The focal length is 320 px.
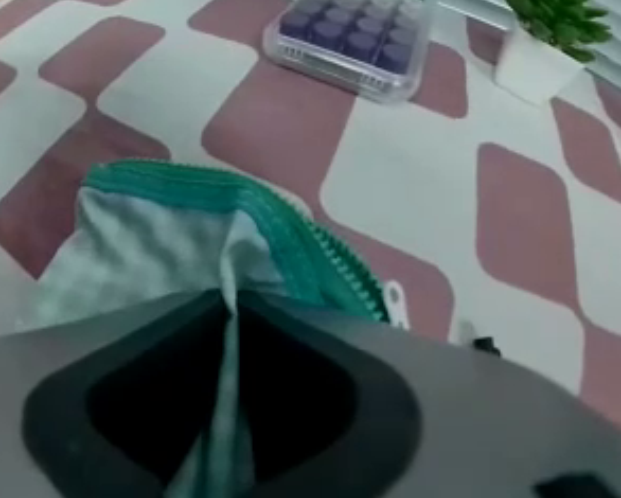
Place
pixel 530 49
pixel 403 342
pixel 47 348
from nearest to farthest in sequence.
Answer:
pixel 47 348
pixel 403 342
pixel 530 49

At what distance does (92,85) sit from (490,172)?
23.1 centimetres

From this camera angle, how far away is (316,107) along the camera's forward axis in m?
0.161

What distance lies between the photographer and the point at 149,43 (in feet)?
0.520

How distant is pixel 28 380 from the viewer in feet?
0.173

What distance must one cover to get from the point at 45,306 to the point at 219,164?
100 millimetres

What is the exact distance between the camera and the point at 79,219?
0.381ft

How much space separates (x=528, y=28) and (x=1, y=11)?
0.425 meters

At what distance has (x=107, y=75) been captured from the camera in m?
0.143

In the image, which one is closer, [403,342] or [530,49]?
[403,342]

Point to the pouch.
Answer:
(162, 242)

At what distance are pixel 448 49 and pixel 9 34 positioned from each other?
13.77 inches

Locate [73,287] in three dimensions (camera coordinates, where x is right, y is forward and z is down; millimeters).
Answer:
(-95, 113, 22)

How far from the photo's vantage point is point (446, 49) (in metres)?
0.204

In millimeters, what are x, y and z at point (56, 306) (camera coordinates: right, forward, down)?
(-102, 112, 31)

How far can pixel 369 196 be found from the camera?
14.6 centimetres

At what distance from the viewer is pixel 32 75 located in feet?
0.437

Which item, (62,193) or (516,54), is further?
(516,54)
